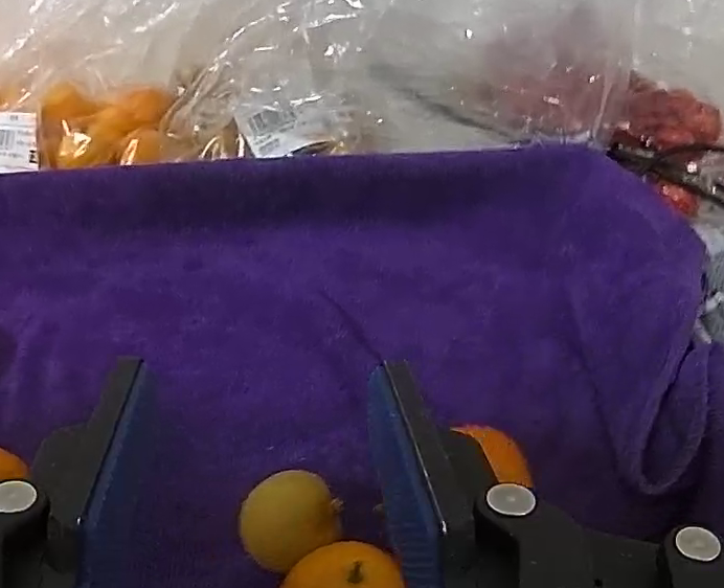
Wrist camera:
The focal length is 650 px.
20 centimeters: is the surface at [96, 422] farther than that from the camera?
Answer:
no
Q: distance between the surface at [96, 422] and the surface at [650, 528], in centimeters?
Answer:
around 15.5 centimeters
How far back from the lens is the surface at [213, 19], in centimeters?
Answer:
around 31.3 centimeters
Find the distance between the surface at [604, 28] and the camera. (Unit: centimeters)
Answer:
around 24.9 centimeters
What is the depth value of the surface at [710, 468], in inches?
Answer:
around 6.3 inches
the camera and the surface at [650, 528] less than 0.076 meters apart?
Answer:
no
